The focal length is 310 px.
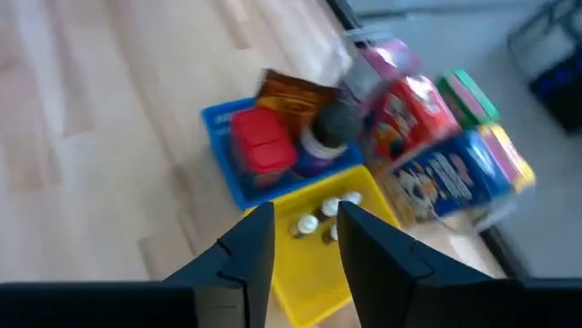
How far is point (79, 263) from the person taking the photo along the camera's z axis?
27.5 centimetres

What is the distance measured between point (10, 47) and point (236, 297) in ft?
1.461

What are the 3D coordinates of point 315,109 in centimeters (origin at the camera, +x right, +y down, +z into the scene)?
(2.5, -5.5, 32.3)

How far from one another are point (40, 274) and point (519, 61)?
311.5cm

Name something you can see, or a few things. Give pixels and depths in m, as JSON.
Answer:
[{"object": "red packet", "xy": [263, 146], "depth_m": 0.291}, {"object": "dark jar", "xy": [333, 123], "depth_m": 0.293}]

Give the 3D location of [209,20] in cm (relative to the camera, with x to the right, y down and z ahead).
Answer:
(-11.9, -20.8, 45.4)

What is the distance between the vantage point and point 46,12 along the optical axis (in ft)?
1.228

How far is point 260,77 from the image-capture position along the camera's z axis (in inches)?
17.22

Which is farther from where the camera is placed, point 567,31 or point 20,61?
point 567,31

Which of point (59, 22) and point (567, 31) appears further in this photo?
point (567, 31)

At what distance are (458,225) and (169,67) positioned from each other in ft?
1.445

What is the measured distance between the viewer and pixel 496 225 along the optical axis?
0.434 m

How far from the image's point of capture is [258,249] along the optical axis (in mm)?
72

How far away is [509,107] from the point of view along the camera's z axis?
2161 millimetres

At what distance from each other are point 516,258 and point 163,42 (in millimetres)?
550

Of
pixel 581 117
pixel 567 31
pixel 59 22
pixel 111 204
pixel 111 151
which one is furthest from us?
pixel 567 31

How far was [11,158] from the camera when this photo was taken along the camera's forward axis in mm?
293

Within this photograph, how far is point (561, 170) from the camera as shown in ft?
6.652
